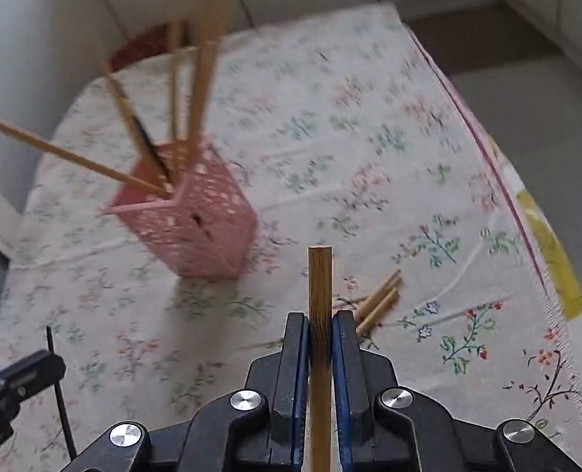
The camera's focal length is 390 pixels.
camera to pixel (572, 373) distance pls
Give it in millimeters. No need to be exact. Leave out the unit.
178
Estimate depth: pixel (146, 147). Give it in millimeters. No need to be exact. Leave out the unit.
305
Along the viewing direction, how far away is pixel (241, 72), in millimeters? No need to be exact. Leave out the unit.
538
